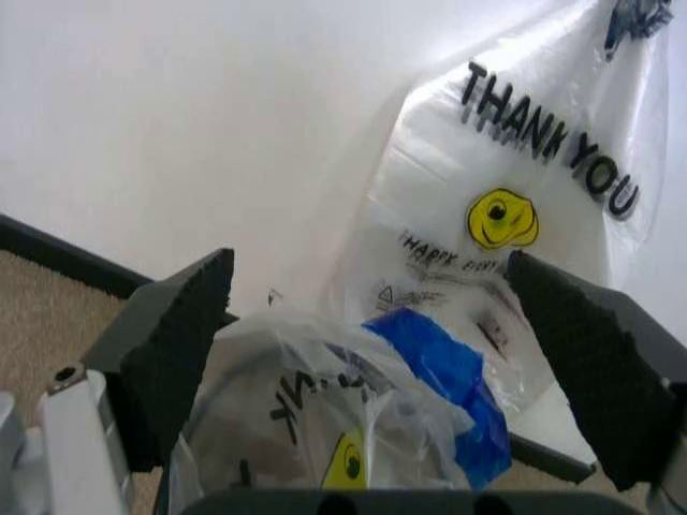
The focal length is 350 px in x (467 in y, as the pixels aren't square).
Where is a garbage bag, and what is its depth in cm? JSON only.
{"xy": [516, 214], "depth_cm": 39.0}
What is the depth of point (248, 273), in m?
0.475
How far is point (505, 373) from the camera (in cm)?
47.1
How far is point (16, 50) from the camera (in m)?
0.365
